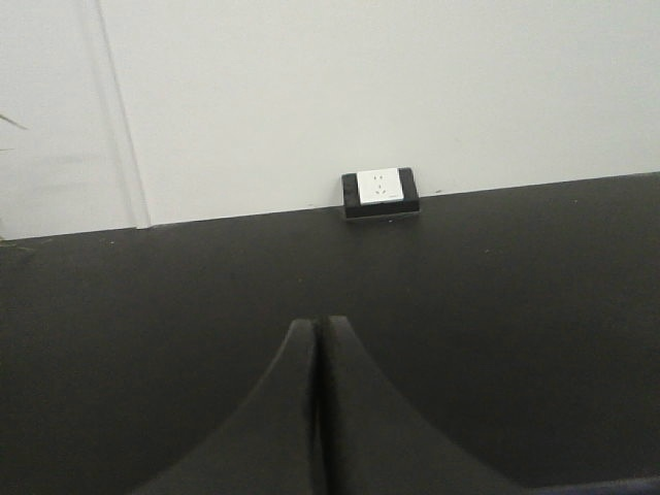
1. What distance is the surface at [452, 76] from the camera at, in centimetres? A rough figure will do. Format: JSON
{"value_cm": 98}
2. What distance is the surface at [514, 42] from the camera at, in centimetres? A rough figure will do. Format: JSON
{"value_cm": 96}
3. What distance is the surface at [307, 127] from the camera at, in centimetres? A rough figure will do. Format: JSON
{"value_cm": 102}
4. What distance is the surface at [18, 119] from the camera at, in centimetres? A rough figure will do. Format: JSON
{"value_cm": 100}
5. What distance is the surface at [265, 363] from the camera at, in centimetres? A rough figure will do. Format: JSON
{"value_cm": 57}
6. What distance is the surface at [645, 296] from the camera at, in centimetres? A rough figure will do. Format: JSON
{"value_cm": 61}
